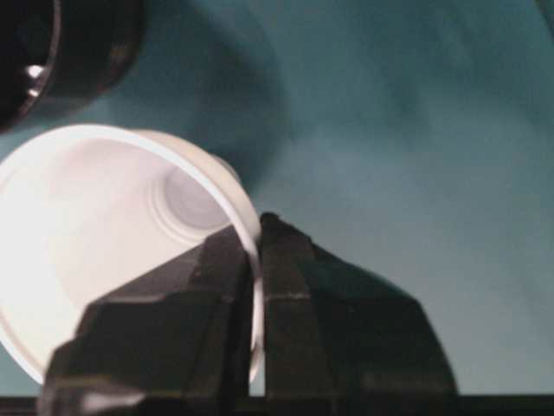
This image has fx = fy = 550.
Query: what is distance of pixel (x=132, y=62) to the camera
Result: 18.8 centimeters.
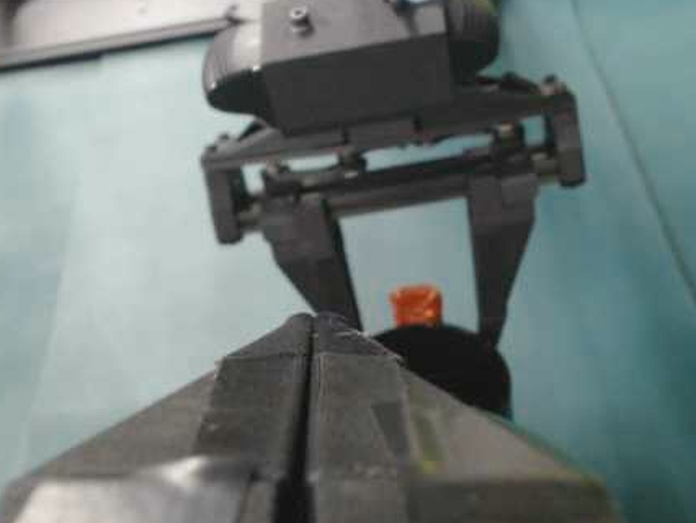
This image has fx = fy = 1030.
Query: what is distance of pixel (x=71, y=102) to the camera
Result: 77.2 centimeters.
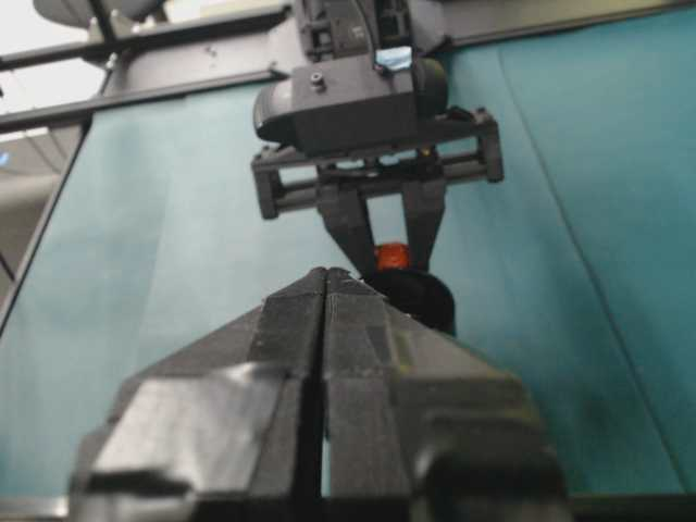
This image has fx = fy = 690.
Query: what is distance of pixel (x=60, y=388) to the camera
Result: 48.9 centimeters.
